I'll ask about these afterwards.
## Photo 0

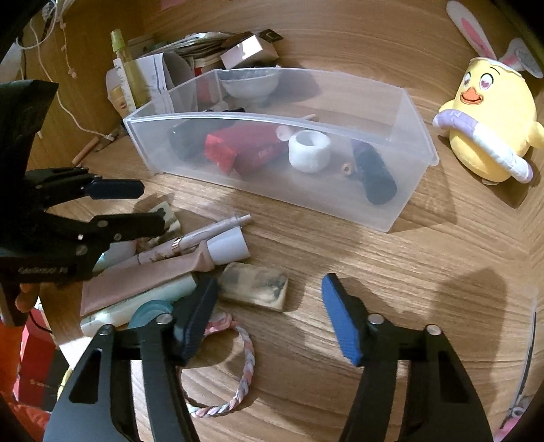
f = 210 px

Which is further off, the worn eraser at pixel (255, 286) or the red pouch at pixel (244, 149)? The red pouch
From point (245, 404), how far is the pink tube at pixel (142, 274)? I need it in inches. ~4.1 inches
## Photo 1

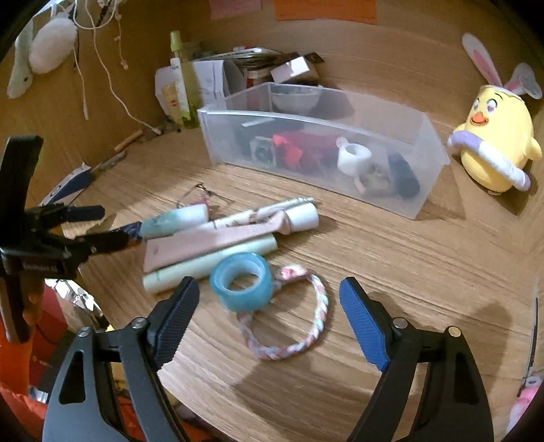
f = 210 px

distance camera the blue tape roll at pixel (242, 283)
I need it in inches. ~5.8 inches
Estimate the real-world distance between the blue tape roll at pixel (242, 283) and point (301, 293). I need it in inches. ~1.7 inches
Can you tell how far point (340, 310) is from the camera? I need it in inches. ~5.0 inches
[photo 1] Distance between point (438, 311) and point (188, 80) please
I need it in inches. ~19.0 inches
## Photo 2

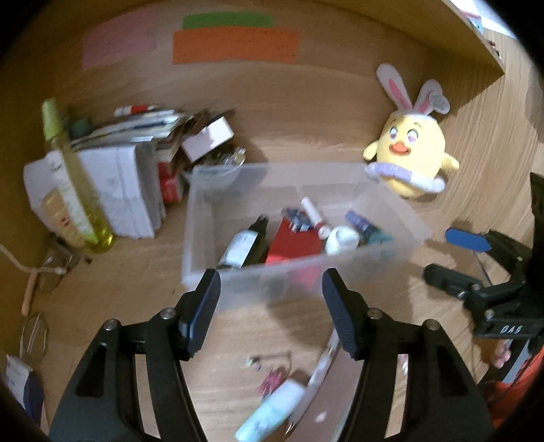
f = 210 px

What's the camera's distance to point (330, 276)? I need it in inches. ~4.0 inches
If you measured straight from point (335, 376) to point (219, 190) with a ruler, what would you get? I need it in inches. ~10.0 inches
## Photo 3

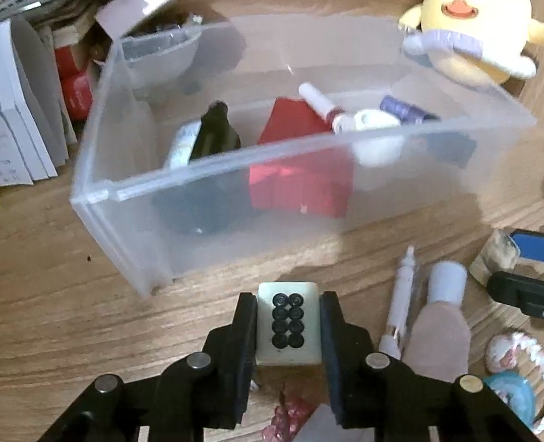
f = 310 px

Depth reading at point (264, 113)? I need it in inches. ~9.6 inches
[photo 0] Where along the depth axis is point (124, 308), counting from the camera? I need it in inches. ~4.2 inches
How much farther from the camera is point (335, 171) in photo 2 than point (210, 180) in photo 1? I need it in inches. 2.3 inches
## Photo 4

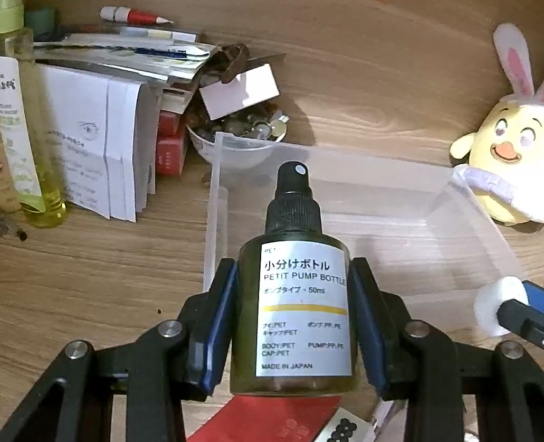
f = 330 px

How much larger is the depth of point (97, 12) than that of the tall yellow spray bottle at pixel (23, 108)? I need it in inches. ~3.8 inches
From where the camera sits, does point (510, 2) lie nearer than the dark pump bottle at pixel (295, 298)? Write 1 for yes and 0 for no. 0
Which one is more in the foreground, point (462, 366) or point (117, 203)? Point (462, 366)
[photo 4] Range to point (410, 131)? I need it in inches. ~16.6 inches
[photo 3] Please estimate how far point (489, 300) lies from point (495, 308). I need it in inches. ~0.2 inches
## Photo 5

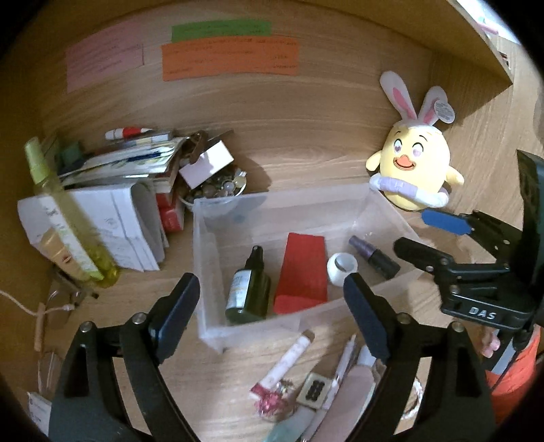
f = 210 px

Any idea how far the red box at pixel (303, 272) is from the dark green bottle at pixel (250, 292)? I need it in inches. ~2.9 inches
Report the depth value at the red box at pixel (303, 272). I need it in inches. ~9.3 inches
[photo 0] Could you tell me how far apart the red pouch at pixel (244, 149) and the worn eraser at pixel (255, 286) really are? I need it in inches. ~3.5 inches
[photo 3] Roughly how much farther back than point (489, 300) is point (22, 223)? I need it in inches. ~1.1 inches
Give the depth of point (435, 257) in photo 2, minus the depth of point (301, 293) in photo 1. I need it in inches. 4.8 inches
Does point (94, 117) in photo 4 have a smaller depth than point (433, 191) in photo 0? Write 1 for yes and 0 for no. 0
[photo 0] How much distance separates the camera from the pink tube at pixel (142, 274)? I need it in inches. ~4.8 inches
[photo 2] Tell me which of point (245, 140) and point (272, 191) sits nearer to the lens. Point (272, 191)
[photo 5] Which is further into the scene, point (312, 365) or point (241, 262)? Point (241, 262)
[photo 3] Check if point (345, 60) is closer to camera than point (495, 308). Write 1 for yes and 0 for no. 0
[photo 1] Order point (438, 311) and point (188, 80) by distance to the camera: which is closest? Point (438, 311)
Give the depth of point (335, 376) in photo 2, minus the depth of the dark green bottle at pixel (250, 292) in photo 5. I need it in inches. -2.1 inches
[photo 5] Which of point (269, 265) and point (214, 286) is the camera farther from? Point (269, 265)
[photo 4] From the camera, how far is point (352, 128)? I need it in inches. ~16.2 inches
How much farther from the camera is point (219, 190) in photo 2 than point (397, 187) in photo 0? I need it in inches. 6.5 inches
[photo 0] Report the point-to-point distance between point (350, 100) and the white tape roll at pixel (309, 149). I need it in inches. ~6.1 inches
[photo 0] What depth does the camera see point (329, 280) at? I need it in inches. ~4.0 inches
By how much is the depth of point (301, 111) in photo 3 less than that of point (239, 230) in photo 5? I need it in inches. 2.1 inches
